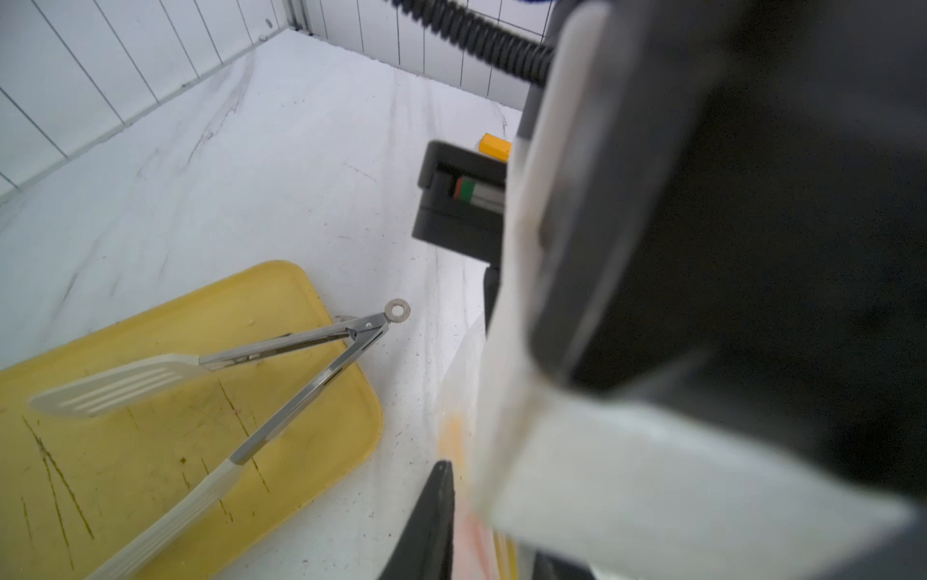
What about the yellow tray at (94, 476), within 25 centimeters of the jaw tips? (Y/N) N
